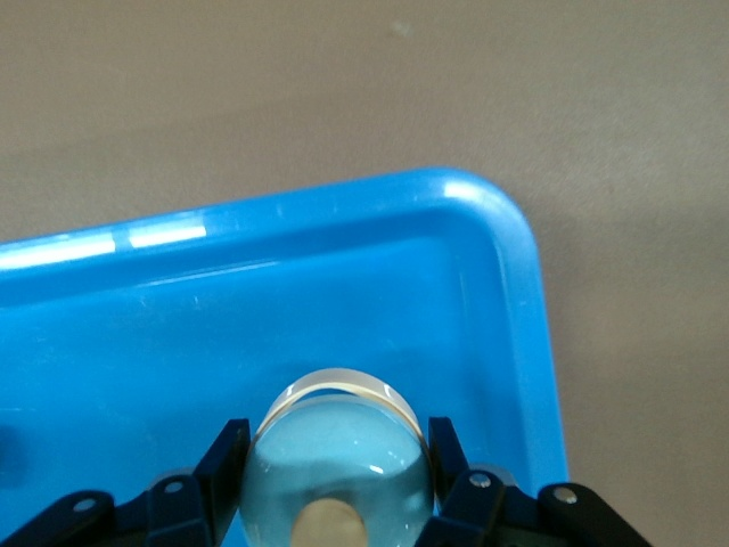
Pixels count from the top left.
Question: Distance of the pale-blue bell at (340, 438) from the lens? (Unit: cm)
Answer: 11.9 centimetres

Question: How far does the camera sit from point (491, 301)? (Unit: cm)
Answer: 16.8 centimetres

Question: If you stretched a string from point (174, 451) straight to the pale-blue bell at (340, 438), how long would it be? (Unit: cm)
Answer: 11.8 centimetres

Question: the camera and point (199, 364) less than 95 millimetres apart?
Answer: no

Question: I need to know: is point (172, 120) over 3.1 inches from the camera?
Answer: yes

